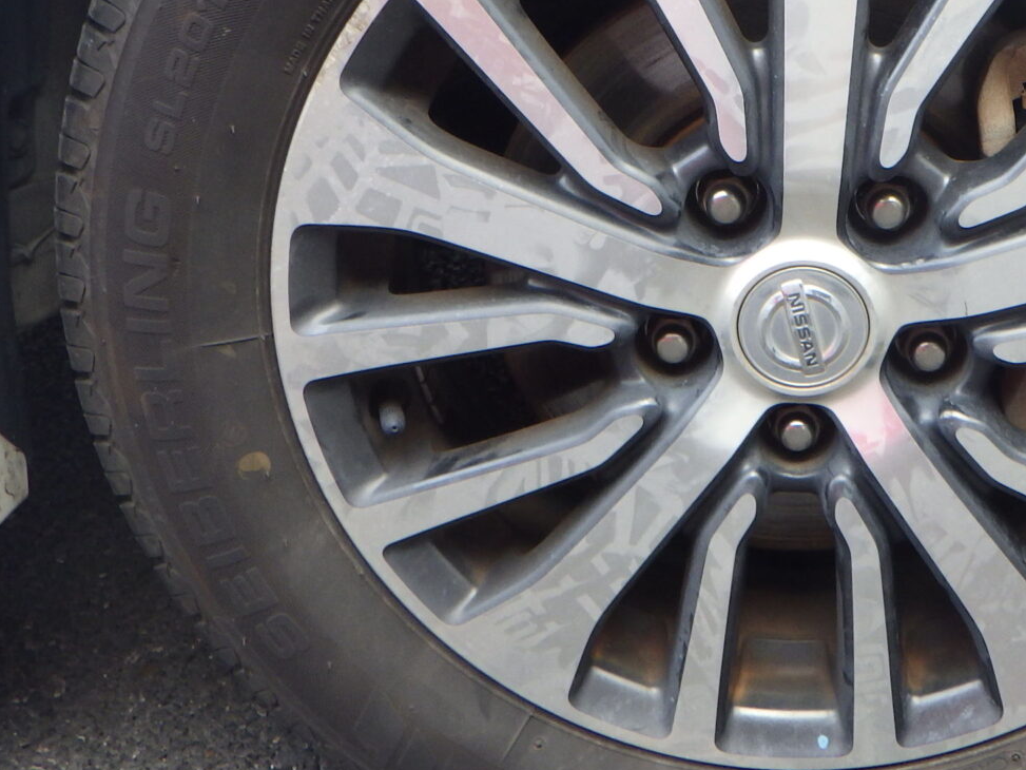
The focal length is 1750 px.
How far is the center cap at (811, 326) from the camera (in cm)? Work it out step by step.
Edges: (737, 326), (869, 327)
Physical size ≈ 5.5 cm
Apparent size = √((869 − 737)² + (327 − 326)²) = 132 px
Distance = focal length × physical size / apparent size = 1750 × 5.5 / 132 = 72.9 cm
